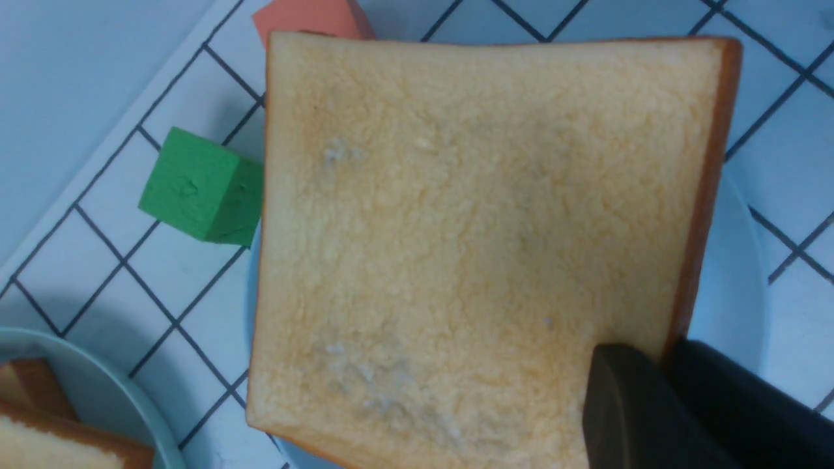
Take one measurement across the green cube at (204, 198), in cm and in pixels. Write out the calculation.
Actual size ≈ 3.7 cm
Endpoints: (189, 235), (225, 148)
Apparent size = sqrt((225 - 189)^2 + (235 - 148)^2) = 94 px
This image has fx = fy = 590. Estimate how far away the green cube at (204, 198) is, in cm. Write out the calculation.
Distance from the camera = focal length * actual size / apparent size = 590 * 3.7 / 94 = 23.2 cm
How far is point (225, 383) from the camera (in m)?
0.260
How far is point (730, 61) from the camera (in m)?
0.108
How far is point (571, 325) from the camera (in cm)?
12.2
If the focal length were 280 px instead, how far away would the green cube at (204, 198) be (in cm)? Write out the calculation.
Distance from the camera = focal length * actual size / apparent size = 280 * 3.7 / 94 = 11.0 cm
